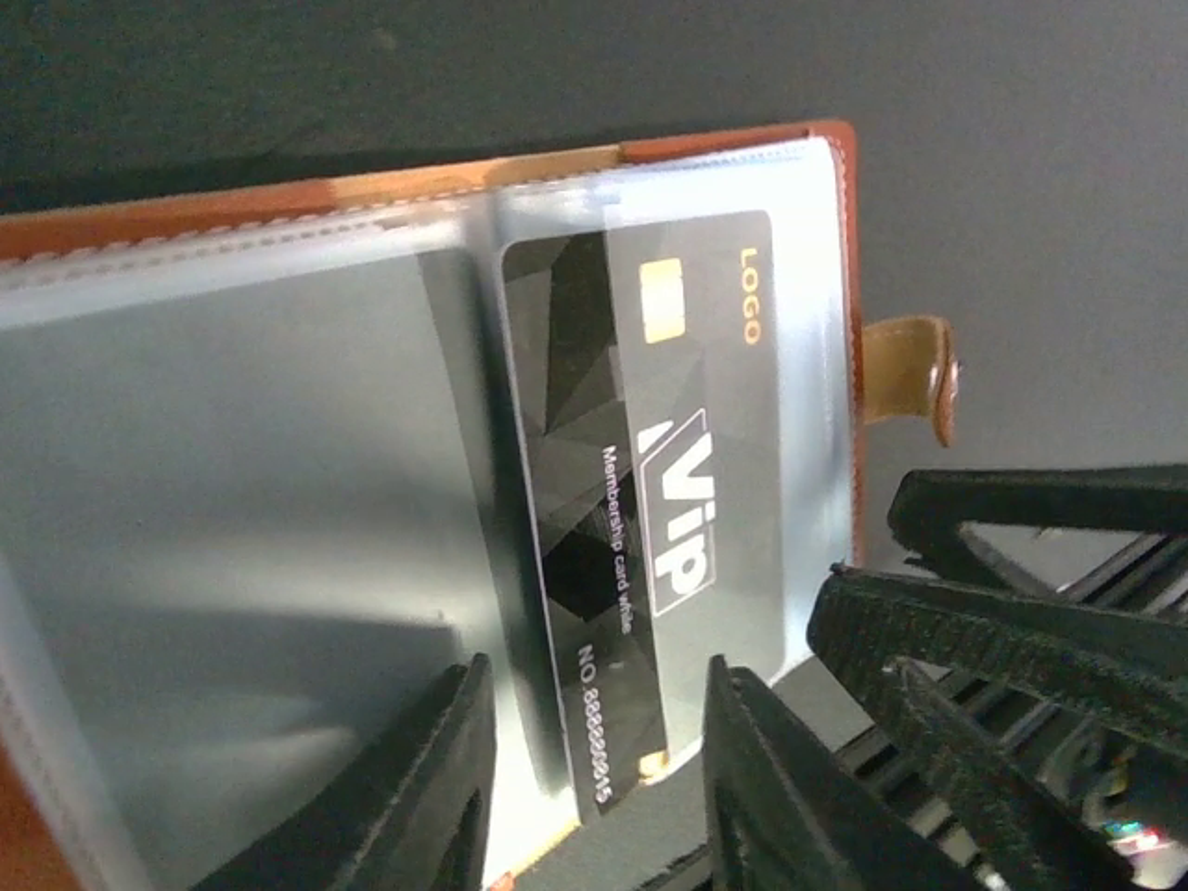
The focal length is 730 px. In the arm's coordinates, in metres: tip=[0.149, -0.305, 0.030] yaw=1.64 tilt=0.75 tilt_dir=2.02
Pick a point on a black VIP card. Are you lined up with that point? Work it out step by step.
Black VIP card: at (641, 325)
Where the gripper would land if lowered straight down: (555, 676)
Gap right in the picture ≈ 0.014 m
Gap up in the picture ≈ 0.049 m
Picture right, in the arm's axes = (cos(yaw), sin(yaw)) = (cos(1.64), sin(1.64)) = (-0.069, 0.998)
Picture up, in the arm's axes = (-sin(yaw), cos(yaw)) = (-0.998, -0.069)
Move = gap right × picture right + gap up × picture up = 0.014 × (-0.069, 0.998) + 0.049 × (-0.998, -0.069) = (-0.050, 0.011) m
Goal = tip + move = (0.149, -0.305) + (-0.050, 0.011) = (0.099, -0.294) m
Length of the move = √((-0.050)² + 0.011²) = 0.051 m
Lined up (within 0.02 m)? 0.051 ≥ 0.02, so no
